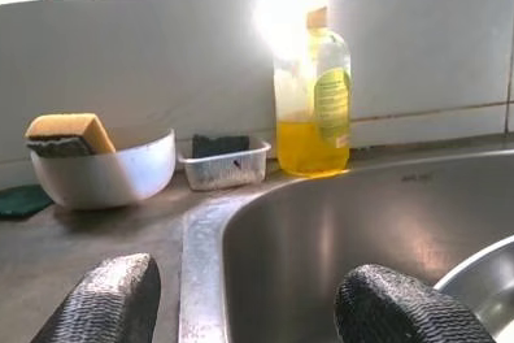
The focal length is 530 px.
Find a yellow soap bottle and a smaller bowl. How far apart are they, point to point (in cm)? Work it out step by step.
Yellow soap bottle: at (310, 78), depth: about 49.7 cm
Smaller bowl: at (107, 179), depth: about 47.1 cm
Difference in the image plane: about 21.1 cm
Depth difference = 49.7 - 47.1 = 2.6 cm
Distance = sqrt(difference in the image plane^2 + depth difference^2) = sqrt(21.1^2 + 2.6^2) = 21.3 cm
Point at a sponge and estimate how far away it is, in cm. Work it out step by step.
Position in the image: (51, 133)
Edges: (26, 137), (105, 132)
Apparent size = sqrt((105 - 26)^2 + (137 - 132)^2) = 79 px
Real size: about 7.2 cm
Depth = focal length * real size / apparent size = 530 * 7.2 / 79 = 48.3 cm
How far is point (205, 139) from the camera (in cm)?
56.5
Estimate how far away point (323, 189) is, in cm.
52.2
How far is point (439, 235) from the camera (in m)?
0.54
